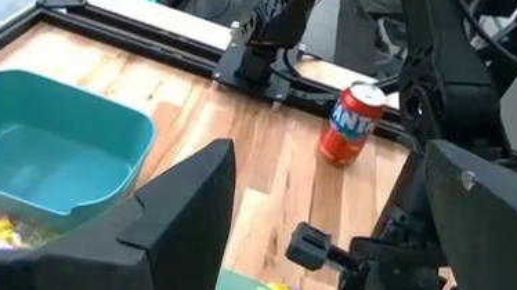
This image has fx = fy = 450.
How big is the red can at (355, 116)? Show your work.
True size ≈ 13.4 cm
Edge pixels: (332, 164), (371, 85)
Size in the image = √((371 − 332)² + (164 − 85)²) = 88 px
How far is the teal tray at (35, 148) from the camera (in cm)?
51.1
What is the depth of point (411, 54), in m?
0.384
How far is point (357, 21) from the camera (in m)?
2.192
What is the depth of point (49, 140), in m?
0.549
